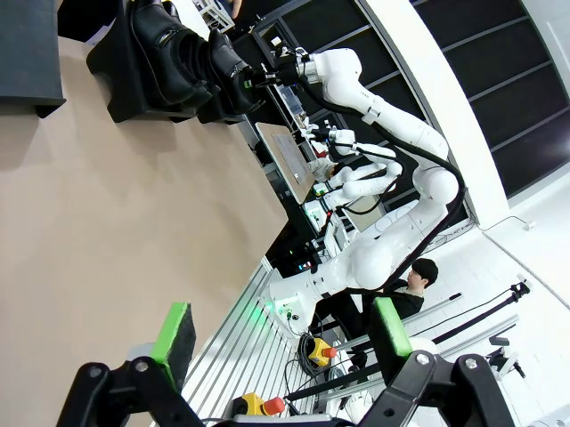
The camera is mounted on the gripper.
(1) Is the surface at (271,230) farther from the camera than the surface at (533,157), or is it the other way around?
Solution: My answer is the surface at (533,157).
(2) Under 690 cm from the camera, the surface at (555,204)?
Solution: Yes
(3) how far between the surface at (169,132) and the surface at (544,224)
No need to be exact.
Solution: approx 409 cm
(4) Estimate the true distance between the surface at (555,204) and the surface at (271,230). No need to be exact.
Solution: My estimate is 409 cm.
